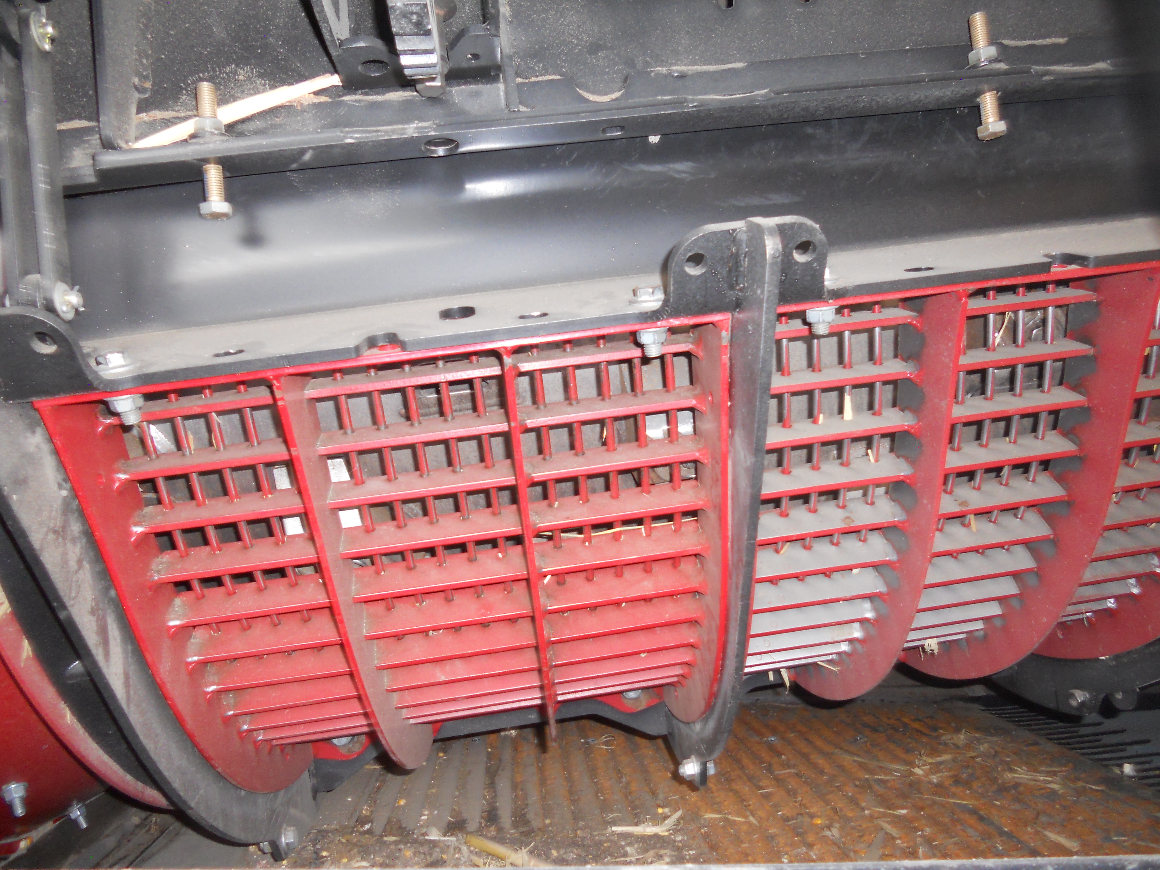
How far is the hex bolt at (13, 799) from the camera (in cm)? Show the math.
Edge pixels: (15, 781), (15, 817)
True size ≈ 3.3 cm
Apparent size = 817 - 781 = 36 px
Focal length ≈ 900 px
Distance = focal length · true size / apparent size = 900 · 3.3 / 36 = 82.5 cm
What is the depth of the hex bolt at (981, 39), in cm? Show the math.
Edge pixels: (980, 11), (980, 66)
True size ≈ 4.0 cm
Apparent size = 66 - 11 = 55 px
Distance = focal length · true size / apparent size = 900 · 4.0 / 55 = 65.5 cm
